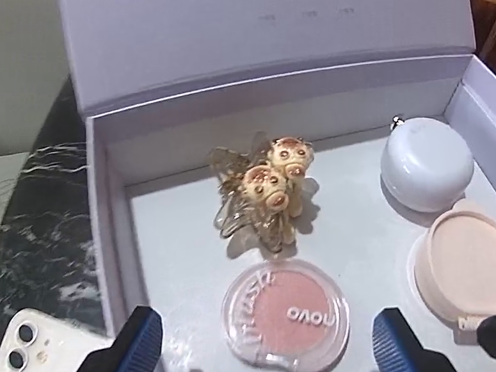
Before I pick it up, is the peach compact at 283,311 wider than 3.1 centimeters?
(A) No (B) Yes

(B)

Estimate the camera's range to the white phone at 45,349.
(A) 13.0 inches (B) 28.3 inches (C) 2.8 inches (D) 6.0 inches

(D)

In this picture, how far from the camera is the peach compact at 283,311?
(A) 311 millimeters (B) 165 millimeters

(B)

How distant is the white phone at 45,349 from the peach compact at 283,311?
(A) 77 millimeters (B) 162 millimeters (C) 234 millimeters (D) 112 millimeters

(D)

